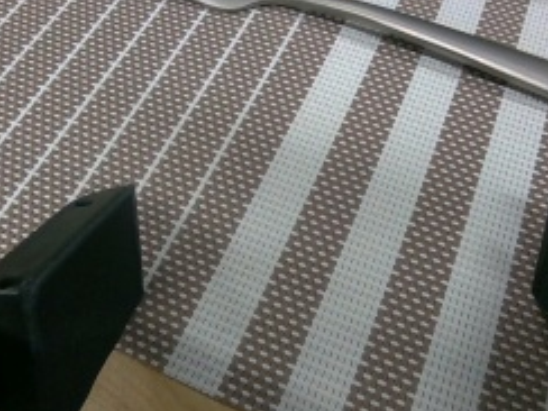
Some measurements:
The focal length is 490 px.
Prompt: How much farther from the viewer is point (371, 30) than point (492, 297)?
Response: 3.2 cm

Prompt: Give the 3D distance separating point (358, 129) and the fork @ (443, 34).
Response: 3.6 cm

Prompt: Now determine: point (526, 189) or point (88, 313), which is farther from the camera?
Response: point (526, 189)

Prompt: What's the depth of point (531, 122) in this frame?
Response: 11.6 cm

Prompt: camera to the fork @ (443, 34) distance pls
Response: 12.4 cm

Prompt: Depth reading at point (16, 126)?
Response: 12.2 cm

